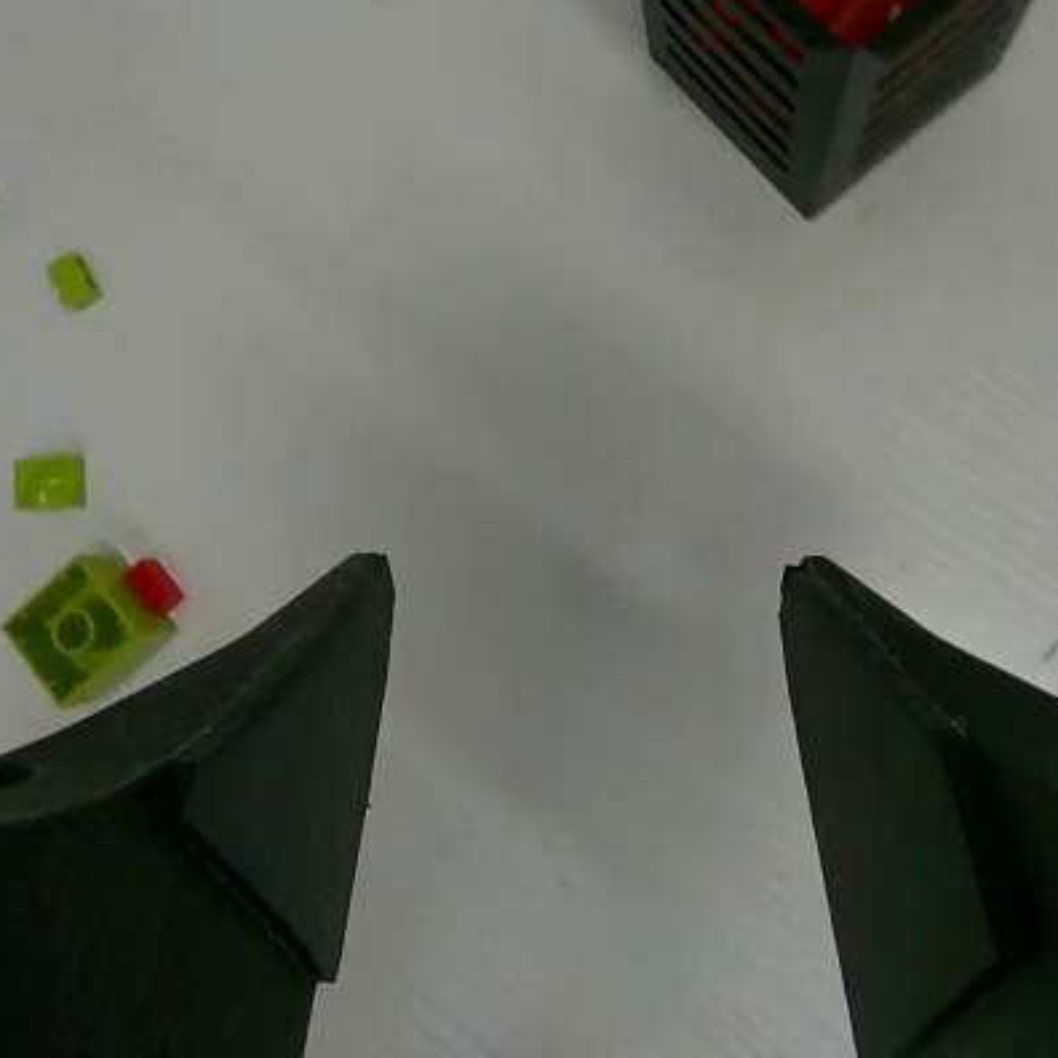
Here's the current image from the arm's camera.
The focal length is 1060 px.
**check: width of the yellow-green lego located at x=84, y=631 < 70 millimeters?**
yes

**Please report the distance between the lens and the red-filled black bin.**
approx. 245 millimeters

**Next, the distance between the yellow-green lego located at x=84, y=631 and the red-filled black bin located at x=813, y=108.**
approx. 250 millimeters

